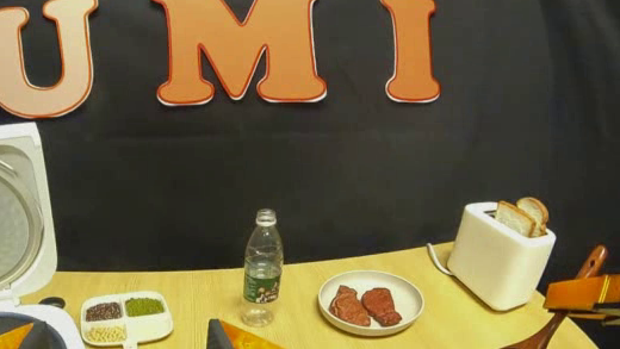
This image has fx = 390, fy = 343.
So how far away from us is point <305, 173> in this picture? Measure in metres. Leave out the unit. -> 0.819
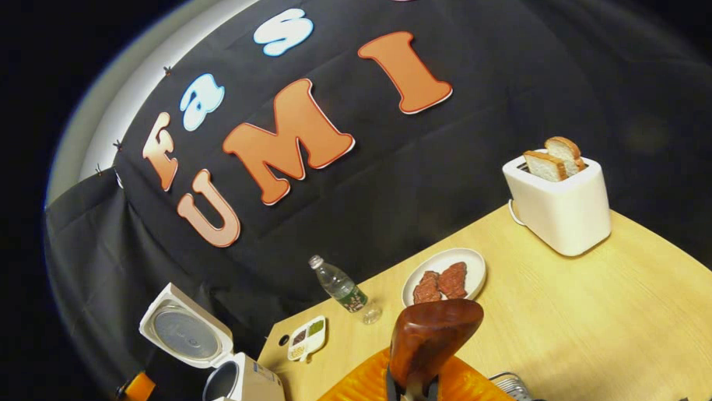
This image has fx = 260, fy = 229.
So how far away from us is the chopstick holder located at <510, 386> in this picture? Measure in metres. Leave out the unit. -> 0.176
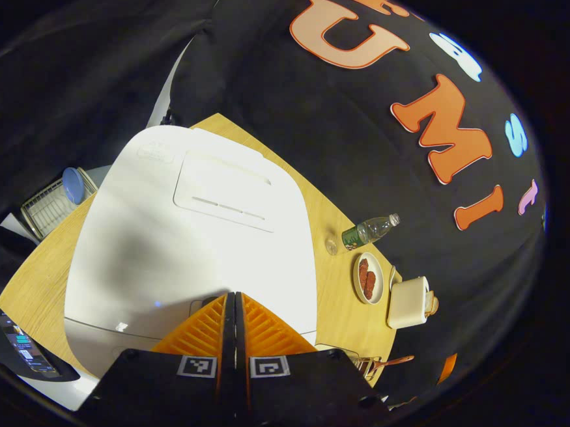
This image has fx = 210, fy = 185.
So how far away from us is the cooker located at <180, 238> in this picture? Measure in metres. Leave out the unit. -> 0.163
